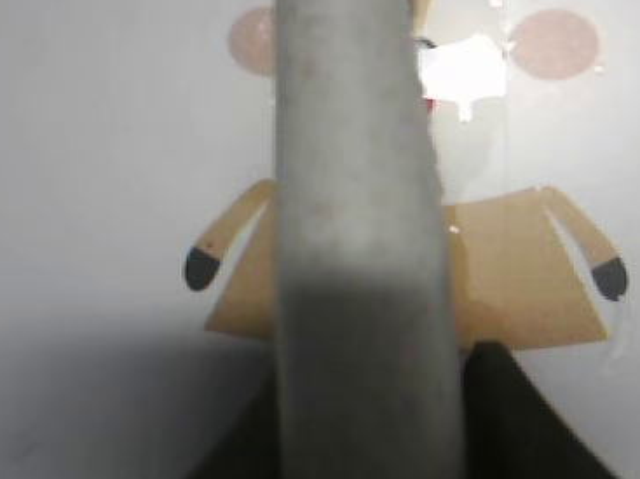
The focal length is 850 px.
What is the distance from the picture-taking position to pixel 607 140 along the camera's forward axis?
0.129m

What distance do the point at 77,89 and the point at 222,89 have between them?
23 millimetres

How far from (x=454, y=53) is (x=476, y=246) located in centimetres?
3.0

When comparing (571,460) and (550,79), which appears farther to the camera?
(550,79)

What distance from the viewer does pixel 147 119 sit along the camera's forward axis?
13.8 centimetres

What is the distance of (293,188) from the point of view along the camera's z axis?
0.325 ft

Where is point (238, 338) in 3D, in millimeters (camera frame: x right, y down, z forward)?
(-13, 16, 138)

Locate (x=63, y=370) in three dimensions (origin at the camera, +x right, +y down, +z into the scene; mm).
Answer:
(-41, 21, 142)

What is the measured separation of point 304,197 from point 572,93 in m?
0.055

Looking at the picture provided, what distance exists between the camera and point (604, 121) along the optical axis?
0.422 feet

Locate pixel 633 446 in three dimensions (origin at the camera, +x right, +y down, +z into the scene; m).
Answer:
(0.049, 0.033, 0.131)

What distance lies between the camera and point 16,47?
141 mm

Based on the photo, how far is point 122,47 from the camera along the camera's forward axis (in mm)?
138

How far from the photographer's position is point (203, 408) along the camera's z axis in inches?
5.50

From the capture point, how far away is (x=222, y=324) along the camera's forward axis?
138 mm

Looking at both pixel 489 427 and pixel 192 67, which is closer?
pixel 489 427

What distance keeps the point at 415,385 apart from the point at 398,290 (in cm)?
1.1

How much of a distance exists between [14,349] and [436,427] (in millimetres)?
80

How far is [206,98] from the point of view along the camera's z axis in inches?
5.38

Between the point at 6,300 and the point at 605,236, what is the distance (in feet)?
0.314
